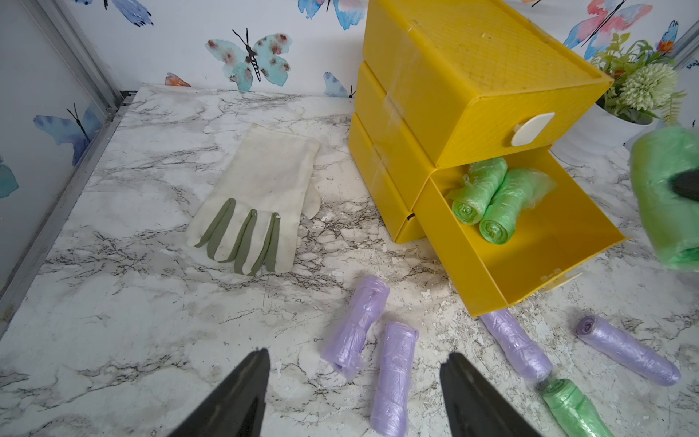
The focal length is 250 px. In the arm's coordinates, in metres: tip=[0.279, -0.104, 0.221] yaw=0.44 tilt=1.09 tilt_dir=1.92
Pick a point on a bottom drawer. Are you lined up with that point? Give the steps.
Bottom drawer: at (564, 231)
Going straight down, the gripper lands at: (321, 390)
Gap right in the picture ≈ 0.298 m
Gap up in the picture ≈ 0.161 m
Picture right, in the arm's axes = (cos(yaw), sin(yaw)) = (cos(0.44), sin(0.44)) = (0.905, 0.426)
Picture up, in the arm's axes = (-sin(yaw), cos(yaw)) = (-0.426, 0.905)
Move = gap right × picture right + gap up × picture up = 0.298 × (0.905, 0.426) + 0.161 × (-0.426, 0.905) = (0.201, 0.273) m
Target = tip + move = (0.279, -0.104) + (0.201, 0.273) = (0.480, 0.169) m
Length of the move = √(0.201² + 0.273²) = 0.339 m
Lined up (within 0.02 m)? 0.339 ≥ 0.02, so no
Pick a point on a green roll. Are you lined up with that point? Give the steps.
Green roll: at (486, 173)
Going straight down, the gripper lands at: (321, 390)
Gap right in the picture ≈ 0.180 m
Gap up in the picture ≈ 0.206 m
Picture right, in the arm's axes = (cos(yaw), sin(yaw)) = (cos(0.44), sin(0.44)) = (0.905, 0.426)
Picture up, in the arm's axes = (-sin(yaw), cos(yaw)) = (-0.426, 0.905)
Move = gap right × picture right + gap up × picture up = 0.180 × (0.905, 0.426) + 0.206 × (-0.426, 0.905) = (0.075, 0.263) m
Target = tip + move = (0.279, -0.104) + (0.075, 0.263) = (0.354, 0.159) m
Length of the move = √(0.075² + 0.263²) = 0.273 m
Lined up (within 0.02 m)? 0.273 ≥ 0.02, so no
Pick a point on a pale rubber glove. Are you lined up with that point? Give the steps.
Pale rubber glove: at (246, 219)
Going straight down, the gripper lands at: (321, 390)
Gap right in the picture ≈ -0.121 m
Gap up in the picture ≈ 0.191 m
Picture right, in the arm's axes = (cos(yaw), sin(yaw)) = (cos(0.44), sin(0.44)) = (0.905, 0.426)
Picture up, in the arm's axes = (-sin(yaw), cos(yaw)) = (-0.426, 0.905)
Move = gap right × picture right + gap up × picture up = -0.121 × (0.905, 0.426) + 0.191 × (-0.426, 0.905) = (-0.191, 0.121) m
Target = tip + move = (0.279, -0.104) + (-0.191, 0.121) = (0.088, 0.017) m
Length of the move = √((-0.191)² + 0.121²) = 0.226 m
Lined up (within 0.02 m)? 0.226 ≥ 0.02, so no
